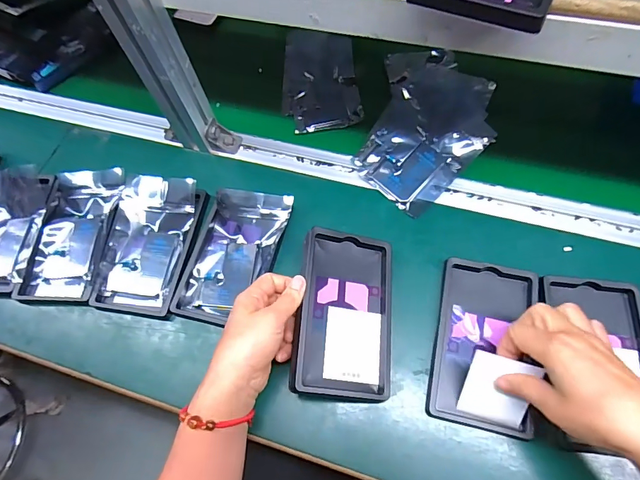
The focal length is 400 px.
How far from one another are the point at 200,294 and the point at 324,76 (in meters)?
0.35

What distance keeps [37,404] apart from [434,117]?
3.797 ft

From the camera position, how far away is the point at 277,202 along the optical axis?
460mm

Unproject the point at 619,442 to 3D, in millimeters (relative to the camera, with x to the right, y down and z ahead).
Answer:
(198, 134, 261)

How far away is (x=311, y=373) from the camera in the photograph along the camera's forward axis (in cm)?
36.4

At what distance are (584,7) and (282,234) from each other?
0.33 metres

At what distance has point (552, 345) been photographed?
30.0 centimetres

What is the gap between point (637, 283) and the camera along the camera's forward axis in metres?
0.41

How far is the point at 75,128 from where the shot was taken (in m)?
0.55

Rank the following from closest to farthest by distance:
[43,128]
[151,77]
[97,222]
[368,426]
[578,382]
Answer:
[578,382], [368,426], [151,77], [97,222], [43,128]

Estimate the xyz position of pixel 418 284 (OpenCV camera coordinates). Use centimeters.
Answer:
(10.6, 4.8, 42.8)

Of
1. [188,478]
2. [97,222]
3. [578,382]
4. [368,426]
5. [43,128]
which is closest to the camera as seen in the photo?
[578,382]

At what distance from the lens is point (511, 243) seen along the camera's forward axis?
0.45 meters

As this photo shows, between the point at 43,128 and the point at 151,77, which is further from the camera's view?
the point at 43,128

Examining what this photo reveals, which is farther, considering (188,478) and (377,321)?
(377,321)

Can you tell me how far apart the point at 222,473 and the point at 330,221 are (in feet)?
0.91

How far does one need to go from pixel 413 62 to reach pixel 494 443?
0.47 metres

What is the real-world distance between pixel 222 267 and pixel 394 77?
34.8 centimetres

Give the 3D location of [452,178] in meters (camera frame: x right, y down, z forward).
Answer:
(0.159, -0.074, 0.475)

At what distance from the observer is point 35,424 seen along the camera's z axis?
1.06 meters

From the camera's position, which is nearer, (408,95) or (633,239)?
(633,239)

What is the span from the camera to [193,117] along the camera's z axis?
47.3 centimetres

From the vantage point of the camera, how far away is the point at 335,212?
1.574 feet
